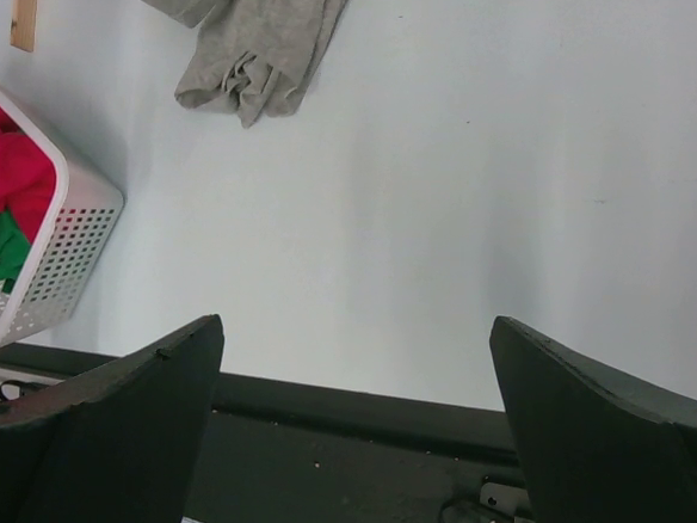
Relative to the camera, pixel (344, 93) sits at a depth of 43.7 centimetres.
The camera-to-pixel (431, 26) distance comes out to 40.1 centimetres.
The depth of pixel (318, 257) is 44.2 centimetres.
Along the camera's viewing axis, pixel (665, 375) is 31.4 centimetres out.
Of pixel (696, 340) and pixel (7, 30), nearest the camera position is pixel (696, 340).
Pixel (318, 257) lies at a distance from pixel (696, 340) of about 30.3 centimetres.
